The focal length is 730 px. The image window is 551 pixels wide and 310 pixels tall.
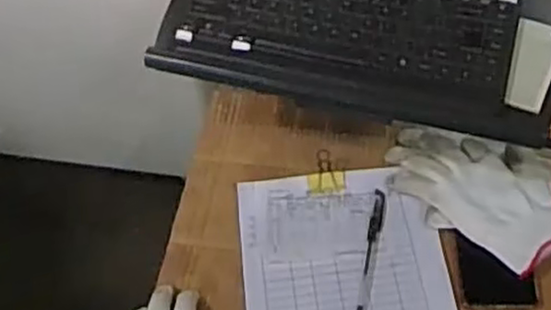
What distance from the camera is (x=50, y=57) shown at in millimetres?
1380

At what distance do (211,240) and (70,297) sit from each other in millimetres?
977

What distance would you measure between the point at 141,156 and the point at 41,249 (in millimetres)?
366

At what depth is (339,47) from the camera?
678 millimetres

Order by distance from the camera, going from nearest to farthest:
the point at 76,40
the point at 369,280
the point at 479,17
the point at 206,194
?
the point at 479,17 → the point at 369,280 → the point at 206,194 → the point at 76,40

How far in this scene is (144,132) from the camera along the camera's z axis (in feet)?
4.924

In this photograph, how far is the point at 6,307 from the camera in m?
1.679

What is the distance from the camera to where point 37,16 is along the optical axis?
4.361 feet

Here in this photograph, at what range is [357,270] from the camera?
765 millimetres

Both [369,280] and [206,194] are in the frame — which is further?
[206,194]

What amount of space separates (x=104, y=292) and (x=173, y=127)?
0.438 m

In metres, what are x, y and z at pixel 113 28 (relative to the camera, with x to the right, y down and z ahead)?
(-0.308, -0.241, 1.394)

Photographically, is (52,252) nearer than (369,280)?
No

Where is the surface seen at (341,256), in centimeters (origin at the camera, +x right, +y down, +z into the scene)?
(7.1, 10.7, 77.7)

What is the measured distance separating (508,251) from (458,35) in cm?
22.8

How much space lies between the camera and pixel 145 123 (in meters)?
1.489

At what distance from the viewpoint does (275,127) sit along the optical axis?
34.97 inches

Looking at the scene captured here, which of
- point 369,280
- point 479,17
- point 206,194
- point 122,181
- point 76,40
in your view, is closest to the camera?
point 479,17

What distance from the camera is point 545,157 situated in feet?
2.622

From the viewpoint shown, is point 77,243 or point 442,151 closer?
point 442,151

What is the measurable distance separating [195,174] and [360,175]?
193mm

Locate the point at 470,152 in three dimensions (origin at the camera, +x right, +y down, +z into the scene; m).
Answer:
(0.215, -0.003, 0.804)

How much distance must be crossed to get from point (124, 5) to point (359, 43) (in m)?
0.817
